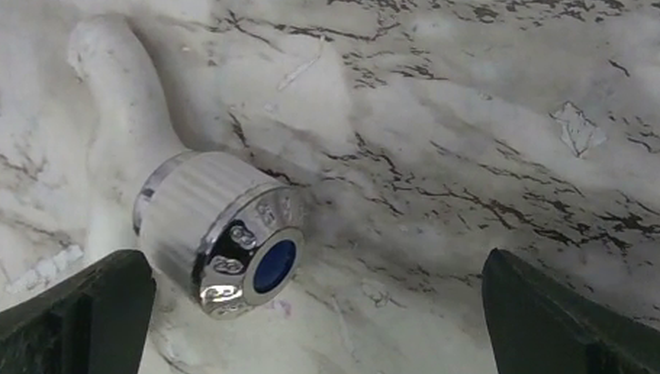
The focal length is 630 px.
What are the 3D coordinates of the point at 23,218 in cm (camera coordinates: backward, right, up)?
(-24.3, -11.8, -1.2)

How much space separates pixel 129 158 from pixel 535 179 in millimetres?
104

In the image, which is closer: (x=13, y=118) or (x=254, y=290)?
(x=254, y=290)

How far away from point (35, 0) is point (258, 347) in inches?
5.27

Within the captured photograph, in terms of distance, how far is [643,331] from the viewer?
9.3 centimetres

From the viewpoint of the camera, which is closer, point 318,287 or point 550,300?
point 550,300

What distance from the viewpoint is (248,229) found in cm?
14.8

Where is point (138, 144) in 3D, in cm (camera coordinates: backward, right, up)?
(-17.0, -5.2, 1.1)

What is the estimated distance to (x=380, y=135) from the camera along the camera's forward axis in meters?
0.157

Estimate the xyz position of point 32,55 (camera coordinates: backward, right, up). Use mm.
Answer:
(-213, -101, 45)

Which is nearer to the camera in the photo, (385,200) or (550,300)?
(550,300)

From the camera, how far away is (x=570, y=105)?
0.133m

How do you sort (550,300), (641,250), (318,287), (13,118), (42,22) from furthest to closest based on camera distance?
(13,118) > (42,22) > (318,287) > (641,250) > (550,300)

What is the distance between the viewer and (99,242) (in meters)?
0.189

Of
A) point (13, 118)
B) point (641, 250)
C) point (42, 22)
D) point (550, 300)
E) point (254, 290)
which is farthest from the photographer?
point (13, 118)

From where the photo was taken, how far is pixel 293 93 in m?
0.166

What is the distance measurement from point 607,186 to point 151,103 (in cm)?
11.8

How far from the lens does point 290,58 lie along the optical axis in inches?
6.46

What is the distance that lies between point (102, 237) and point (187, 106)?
46 mm

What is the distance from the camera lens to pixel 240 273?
0.493 feet

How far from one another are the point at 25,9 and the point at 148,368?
132 millimetres

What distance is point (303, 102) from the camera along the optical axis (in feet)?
0.544
